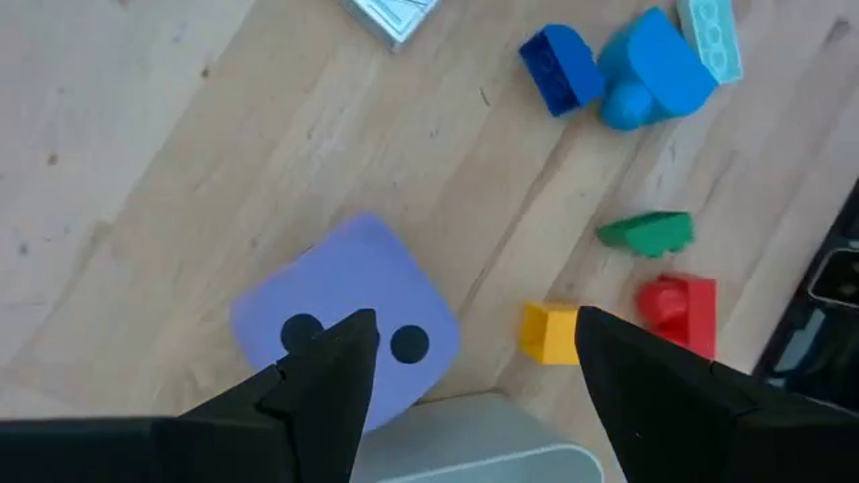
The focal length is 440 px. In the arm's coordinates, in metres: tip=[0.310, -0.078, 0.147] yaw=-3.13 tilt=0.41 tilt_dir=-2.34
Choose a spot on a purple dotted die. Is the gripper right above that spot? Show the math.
Purple dotted die: at (356, 273)
Going straight down, the gripper lands at: (407, 281)
Error right in the image ≈ -0.021 m
Error up in the image ≈ 0.004 m
Image right, in the arm's axes = (cos(yaw), sin(yaw)) = (cos(-3.13), sin(-3.13)) = (-1.000, -0.012)
Image up, in the arm's axes = (-sin(yaw), cos(yaw)) = (0.012, -1.000)
Move = error right × image right + error up × image up = -0.021 × (-1.000, -0.012) + 0.004 × (0.012, -1.000) = (0.021, -0.004) m
Target = tip + move = (0.310, -0.078) + (0.021, -0.004) = (0.331, -0.082) m
Length of the move = √(0.021² + (-0.004)²) = 0.021 m
Lined up (within 0.02 m)? 0.021 ≥ 0.02, so no
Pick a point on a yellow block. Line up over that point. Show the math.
Yellow block: at (546, 336)
Going straight down, the gripper lands at: (407, 281)
Error right in the image ≈ 0.094 m
Error up in the image ≈ -0.042 m
Image right, in the arm's axes = (cos(yaw), sin(yaw)) = (cos(-3.13), sin(-3.13)) = (-1.000, -0.012)
Image up, in the arm's axes = (-sin(yaw), cos(yaw)) = (0.012, -1.000)
Move = error right × image right + error up × image up = 0.094 × (-1.000, -0.012) + (-0.042) × (0.012, -1.000) = (-0.095, 0.041) m
Target = tip + move = (0.310, -0.078) + (-0.095, 0.041) = (0.215, -0.037) m
Length of the move = √((-0.095)² + 0.041²) = 0.103 m
Lined up to begin with (within 0.02 m)? 0.103 ≥ 0.02, so no
